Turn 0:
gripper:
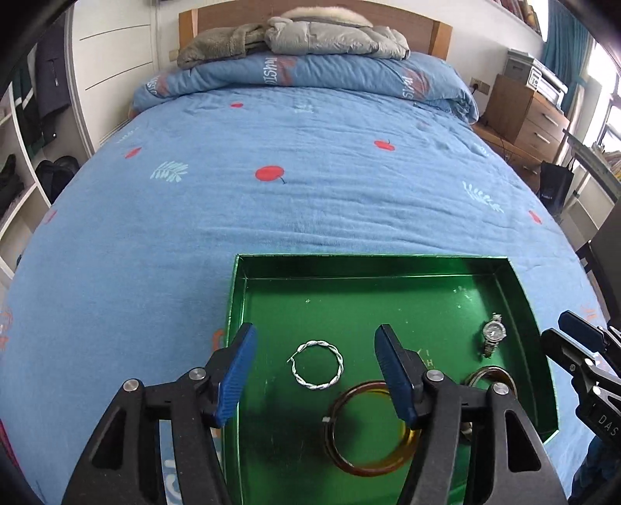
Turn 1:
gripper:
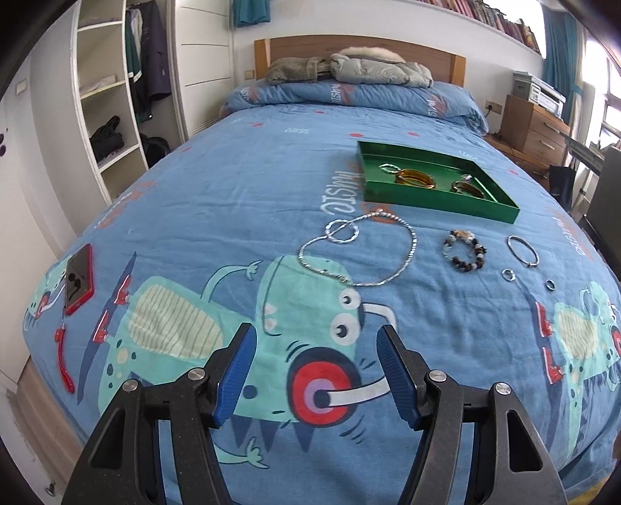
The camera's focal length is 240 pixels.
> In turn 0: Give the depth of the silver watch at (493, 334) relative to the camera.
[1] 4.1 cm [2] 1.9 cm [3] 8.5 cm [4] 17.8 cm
[4]
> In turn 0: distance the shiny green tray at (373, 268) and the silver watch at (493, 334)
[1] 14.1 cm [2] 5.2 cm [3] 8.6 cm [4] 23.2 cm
[1]
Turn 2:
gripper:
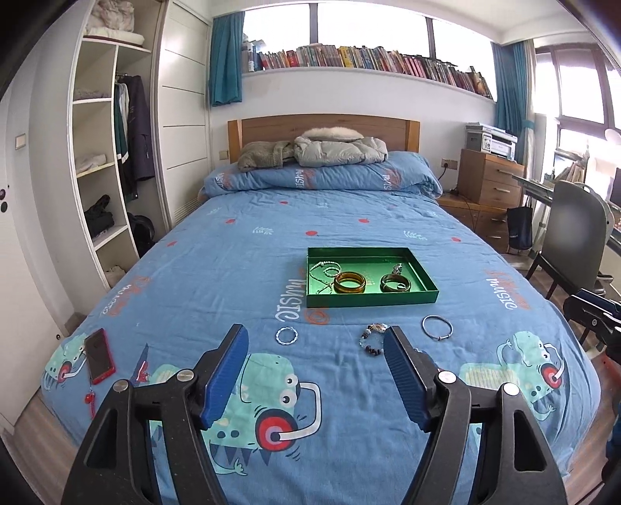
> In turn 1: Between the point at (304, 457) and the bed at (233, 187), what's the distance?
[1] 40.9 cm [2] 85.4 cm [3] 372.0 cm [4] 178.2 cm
[1]
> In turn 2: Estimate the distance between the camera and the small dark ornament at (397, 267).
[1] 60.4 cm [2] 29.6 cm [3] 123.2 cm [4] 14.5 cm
[1]
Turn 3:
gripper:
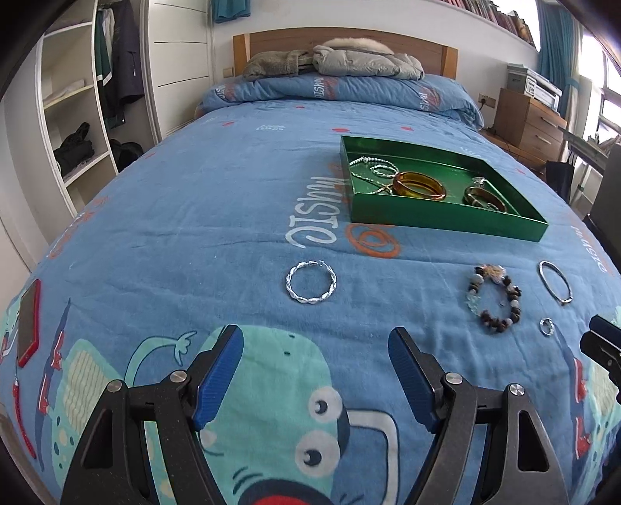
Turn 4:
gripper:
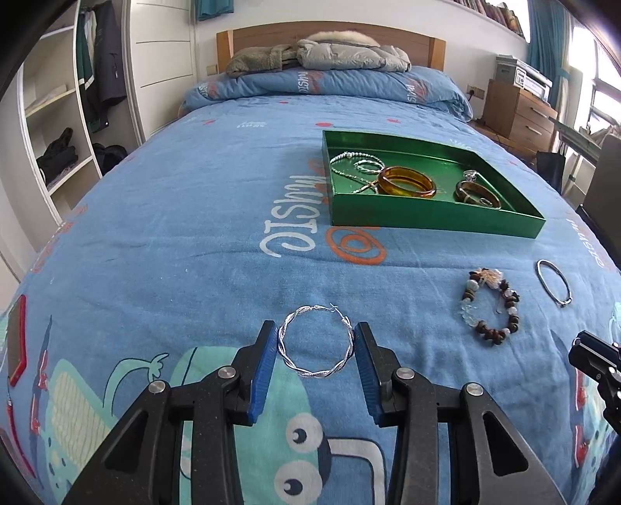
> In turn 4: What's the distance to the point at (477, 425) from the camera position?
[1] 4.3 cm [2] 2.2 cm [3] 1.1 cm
[1]
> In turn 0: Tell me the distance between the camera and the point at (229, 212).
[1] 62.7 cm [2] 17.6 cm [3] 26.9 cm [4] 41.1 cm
[3]
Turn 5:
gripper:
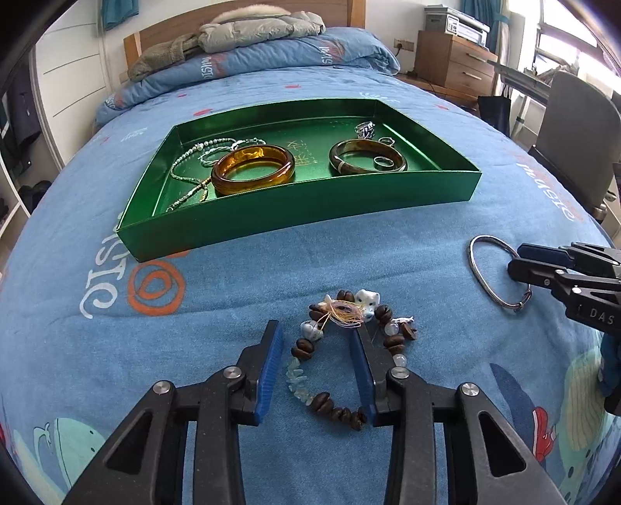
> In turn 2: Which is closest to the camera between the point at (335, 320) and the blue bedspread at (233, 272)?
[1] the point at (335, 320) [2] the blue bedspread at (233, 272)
[1]
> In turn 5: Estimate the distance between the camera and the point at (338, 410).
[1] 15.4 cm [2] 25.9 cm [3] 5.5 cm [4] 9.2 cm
[4]
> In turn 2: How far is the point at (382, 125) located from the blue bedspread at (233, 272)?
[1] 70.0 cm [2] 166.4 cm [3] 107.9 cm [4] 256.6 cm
[2]
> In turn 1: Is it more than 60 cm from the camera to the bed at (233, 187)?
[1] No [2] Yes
[1]
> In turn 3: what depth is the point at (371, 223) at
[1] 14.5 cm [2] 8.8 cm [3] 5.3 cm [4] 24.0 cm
[4]
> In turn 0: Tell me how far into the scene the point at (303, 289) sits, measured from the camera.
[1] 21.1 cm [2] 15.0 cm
[1]
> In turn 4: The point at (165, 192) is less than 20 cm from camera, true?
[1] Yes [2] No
[2]
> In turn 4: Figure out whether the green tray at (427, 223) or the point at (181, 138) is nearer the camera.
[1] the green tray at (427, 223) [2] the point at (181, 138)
[1]
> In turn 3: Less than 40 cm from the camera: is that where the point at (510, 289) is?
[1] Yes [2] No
[1]
